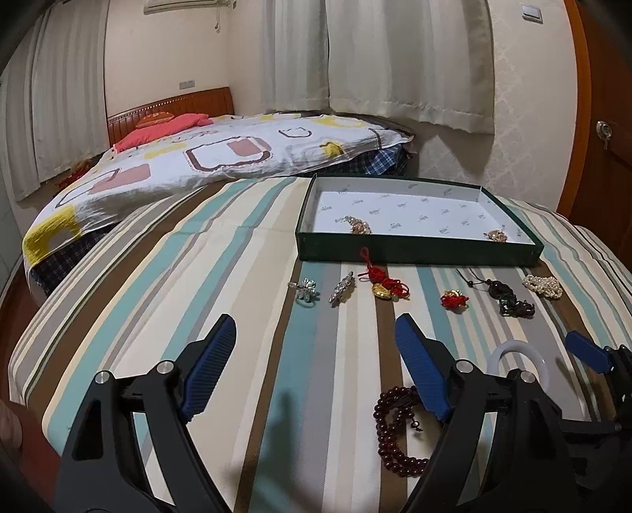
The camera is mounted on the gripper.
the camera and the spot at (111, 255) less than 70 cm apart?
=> Yes.
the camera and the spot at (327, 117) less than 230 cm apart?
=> Yes.
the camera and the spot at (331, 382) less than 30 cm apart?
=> Yes.
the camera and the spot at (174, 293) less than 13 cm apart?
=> No.
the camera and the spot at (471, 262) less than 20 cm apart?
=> No.
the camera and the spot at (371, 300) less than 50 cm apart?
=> Yes.
